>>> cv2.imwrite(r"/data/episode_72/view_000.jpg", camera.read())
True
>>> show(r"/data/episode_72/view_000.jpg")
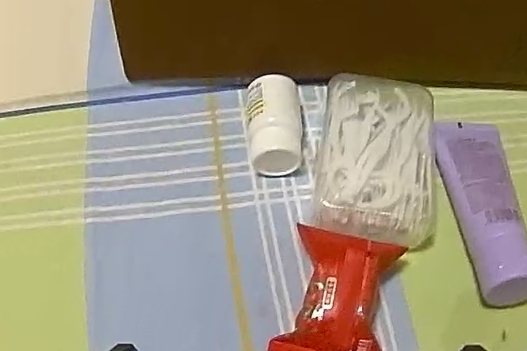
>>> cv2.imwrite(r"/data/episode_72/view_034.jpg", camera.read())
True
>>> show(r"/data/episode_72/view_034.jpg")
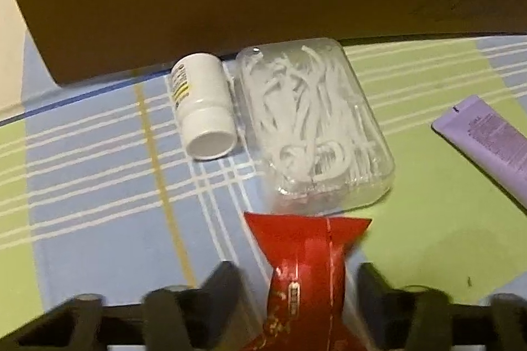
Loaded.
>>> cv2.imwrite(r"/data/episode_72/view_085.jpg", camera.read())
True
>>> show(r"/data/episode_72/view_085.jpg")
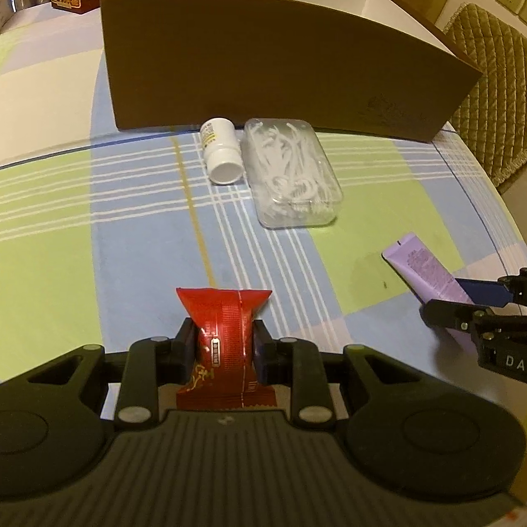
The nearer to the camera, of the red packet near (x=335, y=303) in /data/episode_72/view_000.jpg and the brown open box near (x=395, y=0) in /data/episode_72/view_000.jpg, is the red packet.
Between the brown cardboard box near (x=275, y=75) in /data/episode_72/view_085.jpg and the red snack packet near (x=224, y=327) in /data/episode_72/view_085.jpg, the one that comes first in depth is the red snack packet.
